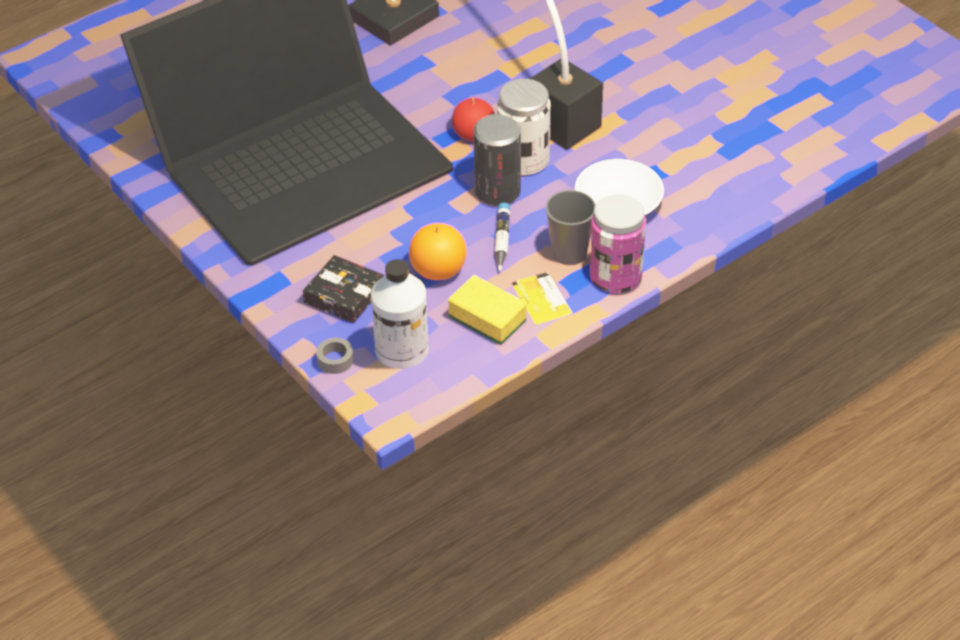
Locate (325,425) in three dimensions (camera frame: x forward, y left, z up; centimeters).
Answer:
(337.2, 26.9, -18.4)

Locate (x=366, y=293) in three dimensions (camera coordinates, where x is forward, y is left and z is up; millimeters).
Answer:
(2596, 152, 36)

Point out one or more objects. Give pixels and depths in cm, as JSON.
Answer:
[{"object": "card", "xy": [541, 298], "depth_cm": 262.1}, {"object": "laptop", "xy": [274, 120], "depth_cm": 285.8}]

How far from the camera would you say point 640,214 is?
8.366 ft

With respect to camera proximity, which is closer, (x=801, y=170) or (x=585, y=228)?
(x=585, y=228)

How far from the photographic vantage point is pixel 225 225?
8.899 feet

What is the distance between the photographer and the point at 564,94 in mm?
2781

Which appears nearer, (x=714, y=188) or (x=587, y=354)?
(x=714, y=188)

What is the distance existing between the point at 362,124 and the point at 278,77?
0.461 feet

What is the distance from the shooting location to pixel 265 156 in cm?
281.0

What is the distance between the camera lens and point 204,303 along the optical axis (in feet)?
11.748

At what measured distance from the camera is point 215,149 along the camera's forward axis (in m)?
2.821

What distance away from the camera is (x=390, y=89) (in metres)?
2.932

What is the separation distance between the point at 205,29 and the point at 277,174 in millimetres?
229

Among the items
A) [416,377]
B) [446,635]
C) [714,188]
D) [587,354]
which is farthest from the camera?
[587,354]

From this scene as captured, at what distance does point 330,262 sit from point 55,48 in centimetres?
68.2

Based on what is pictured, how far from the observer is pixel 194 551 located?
3.187 metres

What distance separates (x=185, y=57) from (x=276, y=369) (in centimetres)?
84.5
